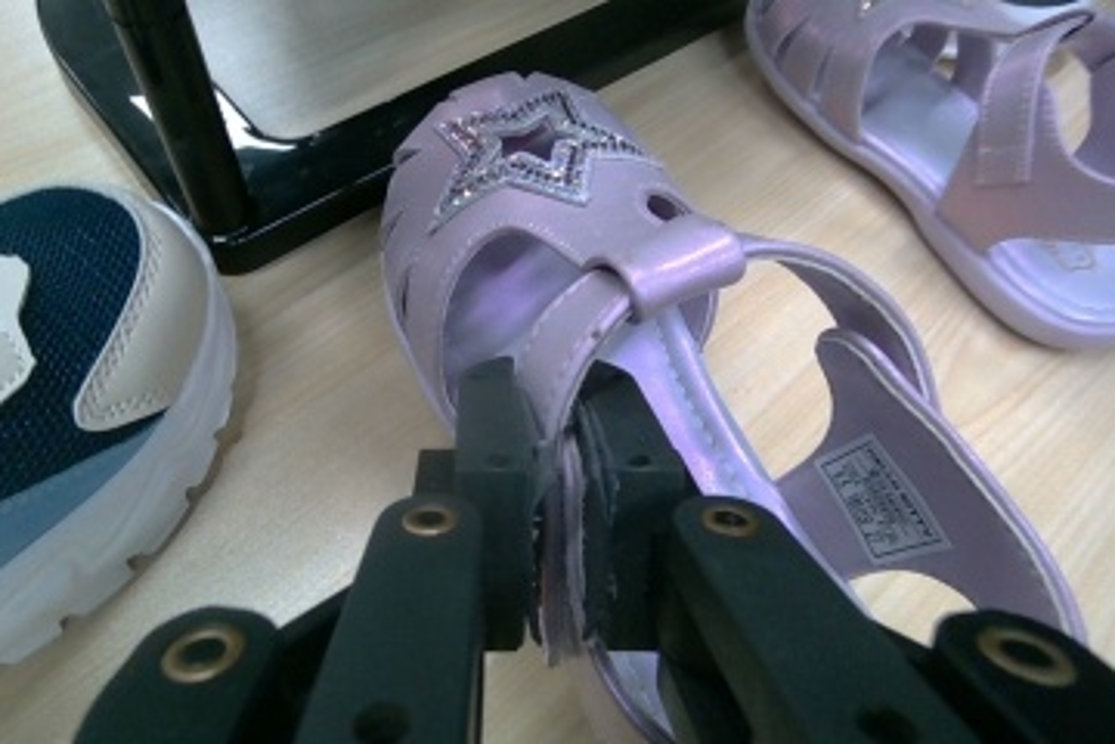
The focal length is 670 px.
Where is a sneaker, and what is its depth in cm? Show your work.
Location: (26, 333)
Edge pixels: (27, 196), (27, 652)
Apparent size = 652 − 196 = 456 px
True size ≈ 10.2 cm
Depth = focal length × true size / apparent size = 670 × 10.2 / 456 = 15.0 cm
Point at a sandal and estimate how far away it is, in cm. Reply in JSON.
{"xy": [1017, 203], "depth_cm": 19.5}
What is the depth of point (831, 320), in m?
0.212
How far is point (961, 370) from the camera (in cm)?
20.7
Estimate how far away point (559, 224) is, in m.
0.109
